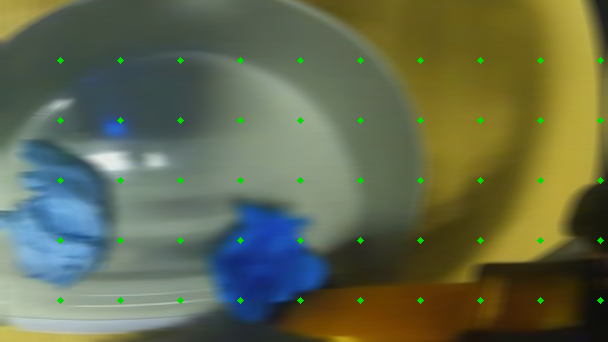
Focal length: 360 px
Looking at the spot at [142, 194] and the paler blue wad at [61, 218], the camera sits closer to the paler blue wad at [61, 218].
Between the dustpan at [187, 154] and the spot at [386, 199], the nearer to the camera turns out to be the dustpan at [187, 154].
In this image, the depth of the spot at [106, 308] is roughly 5.9in.
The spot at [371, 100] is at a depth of 6.1in.
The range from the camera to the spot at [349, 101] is 6.3in.
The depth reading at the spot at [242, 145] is 6.4in.
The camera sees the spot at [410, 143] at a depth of 6.3in.
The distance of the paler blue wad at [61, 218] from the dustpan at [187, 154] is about 2.5in.
